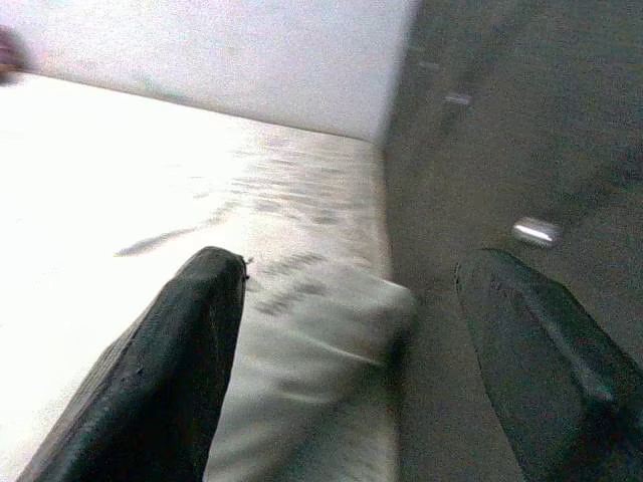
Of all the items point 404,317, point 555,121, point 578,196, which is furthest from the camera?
point 404,317

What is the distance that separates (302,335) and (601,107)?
0.31 meters

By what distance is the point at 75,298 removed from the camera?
1.296ft

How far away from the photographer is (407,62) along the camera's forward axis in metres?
1.00

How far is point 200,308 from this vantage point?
72 millimetres

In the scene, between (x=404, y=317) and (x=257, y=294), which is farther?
(x=404, y=317)

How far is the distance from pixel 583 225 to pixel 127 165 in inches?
37.52

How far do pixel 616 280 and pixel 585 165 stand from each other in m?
0.07

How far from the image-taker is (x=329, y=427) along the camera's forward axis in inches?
19.01

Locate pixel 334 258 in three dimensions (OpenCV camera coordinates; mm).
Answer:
(14, 26, 511)

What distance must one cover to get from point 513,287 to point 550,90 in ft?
0.85

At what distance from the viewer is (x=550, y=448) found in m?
0.07

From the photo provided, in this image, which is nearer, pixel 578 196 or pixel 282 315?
pixel 578 196

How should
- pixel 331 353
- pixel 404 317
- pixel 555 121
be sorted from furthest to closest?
pixel 404 317 → pixel 331 353 → pixel 555 121

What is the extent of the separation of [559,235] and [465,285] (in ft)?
0.55

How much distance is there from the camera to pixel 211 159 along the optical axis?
3.396 ft

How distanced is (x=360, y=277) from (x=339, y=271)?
3.1 cm

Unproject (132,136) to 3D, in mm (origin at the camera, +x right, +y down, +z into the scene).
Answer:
(-502, -269, 1082)

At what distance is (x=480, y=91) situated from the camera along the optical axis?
0.42 meters

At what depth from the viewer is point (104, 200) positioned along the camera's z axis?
0.82 meters

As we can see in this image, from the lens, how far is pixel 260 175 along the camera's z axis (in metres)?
1.00

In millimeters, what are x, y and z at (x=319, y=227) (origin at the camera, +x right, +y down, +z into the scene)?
(-5, -21, 847)
